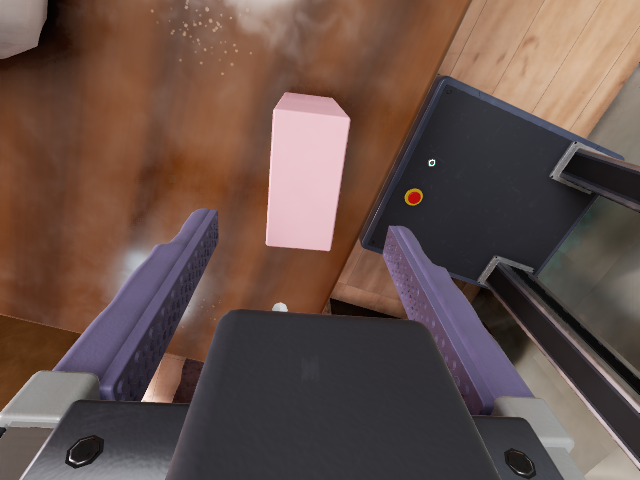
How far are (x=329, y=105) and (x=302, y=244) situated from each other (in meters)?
0.109

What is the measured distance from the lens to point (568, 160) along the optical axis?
34.44 inches

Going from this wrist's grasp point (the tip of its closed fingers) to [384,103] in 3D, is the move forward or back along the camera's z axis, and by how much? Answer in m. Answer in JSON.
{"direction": "forward", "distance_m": 0.173}

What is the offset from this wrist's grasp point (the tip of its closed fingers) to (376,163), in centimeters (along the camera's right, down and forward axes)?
(6.8, -7.8, 20.0)

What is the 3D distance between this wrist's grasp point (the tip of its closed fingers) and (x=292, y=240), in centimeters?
8.2

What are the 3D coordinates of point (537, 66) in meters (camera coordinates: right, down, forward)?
(0.646, -0.516, 1.028)

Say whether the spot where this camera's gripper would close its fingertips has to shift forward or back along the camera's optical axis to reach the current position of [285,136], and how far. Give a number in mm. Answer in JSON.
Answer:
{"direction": "forward", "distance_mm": 48}

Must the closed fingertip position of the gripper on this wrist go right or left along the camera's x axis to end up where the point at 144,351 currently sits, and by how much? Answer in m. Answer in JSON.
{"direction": "left", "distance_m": 0.036}

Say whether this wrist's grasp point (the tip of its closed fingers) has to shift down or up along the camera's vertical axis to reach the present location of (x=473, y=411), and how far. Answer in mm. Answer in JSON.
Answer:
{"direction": "down", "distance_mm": 44}

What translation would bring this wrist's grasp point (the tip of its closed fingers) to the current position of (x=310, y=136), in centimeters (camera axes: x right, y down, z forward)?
(0.2, -6.2, 4.8)

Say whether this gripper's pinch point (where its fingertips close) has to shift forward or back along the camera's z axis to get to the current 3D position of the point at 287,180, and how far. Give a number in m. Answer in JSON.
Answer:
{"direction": "forward", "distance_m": 0.060}

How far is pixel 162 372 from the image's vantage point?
1522 millimetres

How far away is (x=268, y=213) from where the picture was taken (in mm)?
240

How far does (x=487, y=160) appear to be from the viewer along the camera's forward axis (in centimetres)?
88.5

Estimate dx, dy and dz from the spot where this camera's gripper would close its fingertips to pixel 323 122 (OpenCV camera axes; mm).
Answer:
(10, -69, 45)

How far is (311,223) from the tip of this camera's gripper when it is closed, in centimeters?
7.6

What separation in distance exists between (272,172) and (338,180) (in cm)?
4.4

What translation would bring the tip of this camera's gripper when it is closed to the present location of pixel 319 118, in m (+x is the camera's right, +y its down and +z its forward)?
(0.008, -0.071, 0.044)

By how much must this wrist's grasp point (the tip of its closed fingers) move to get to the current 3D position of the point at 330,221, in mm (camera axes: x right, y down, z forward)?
(15, -10, 75)
